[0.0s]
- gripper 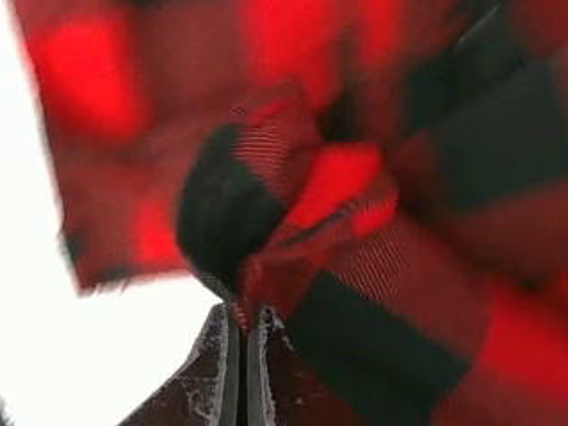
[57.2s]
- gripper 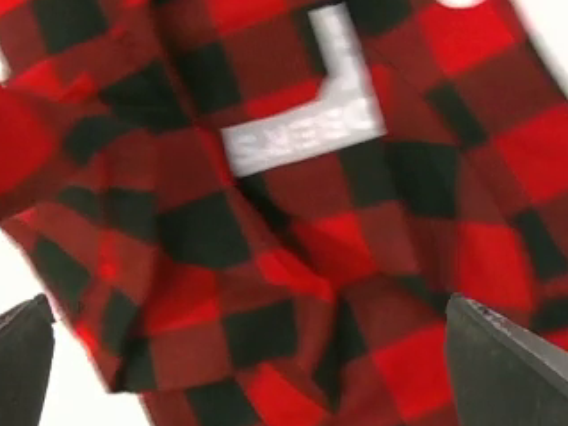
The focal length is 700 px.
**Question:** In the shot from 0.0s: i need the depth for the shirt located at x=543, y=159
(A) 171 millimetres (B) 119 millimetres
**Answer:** A

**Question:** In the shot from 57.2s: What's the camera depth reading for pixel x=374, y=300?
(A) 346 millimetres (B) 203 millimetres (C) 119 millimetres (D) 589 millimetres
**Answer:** A

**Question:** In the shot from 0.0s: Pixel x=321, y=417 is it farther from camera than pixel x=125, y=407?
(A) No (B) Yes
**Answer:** A

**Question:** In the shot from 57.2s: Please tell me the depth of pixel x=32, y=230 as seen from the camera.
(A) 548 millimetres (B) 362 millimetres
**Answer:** B

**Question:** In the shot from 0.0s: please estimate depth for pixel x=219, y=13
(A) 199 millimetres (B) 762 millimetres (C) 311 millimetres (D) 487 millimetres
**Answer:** A

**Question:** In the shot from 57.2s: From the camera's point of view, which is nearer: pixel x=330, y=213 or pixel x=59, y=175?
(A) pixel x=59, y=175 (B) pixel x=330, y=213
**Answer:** A

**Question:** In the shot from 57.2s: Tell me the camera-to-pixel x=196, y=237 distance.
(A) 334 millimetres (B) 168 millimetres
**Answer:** A

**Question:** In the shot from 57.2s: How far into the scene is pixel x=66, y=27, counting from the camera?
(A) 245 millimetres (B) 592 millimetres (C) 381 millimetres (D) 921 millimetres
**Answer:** C

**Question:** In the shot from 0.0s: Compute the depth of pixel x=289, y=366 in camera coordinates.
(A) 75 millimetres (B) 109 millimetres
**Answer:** B

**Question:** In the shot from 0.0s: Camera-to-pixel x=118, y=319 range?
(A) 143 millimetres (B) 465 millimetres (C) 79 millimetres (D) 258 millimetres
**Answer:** D

